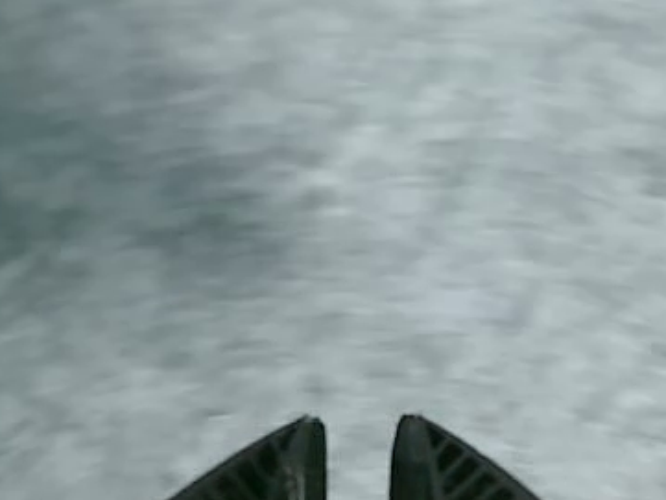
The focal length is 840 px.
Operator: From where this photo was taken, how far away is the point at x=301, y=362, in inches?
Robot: 6.7 inches
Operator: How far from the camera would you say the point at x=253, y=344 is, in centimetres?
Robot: 17.0 centimetres
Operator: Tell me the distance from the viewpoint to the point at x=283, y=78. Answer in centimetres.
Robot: 16.2 centimetres
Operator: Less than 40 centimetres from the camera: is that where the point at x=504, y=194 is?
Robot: yes
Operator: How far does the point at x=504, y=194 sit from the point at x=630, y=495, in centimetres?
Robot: 6.8 centimetres
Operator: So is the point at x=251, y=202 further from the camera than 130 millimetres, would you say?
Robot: yes
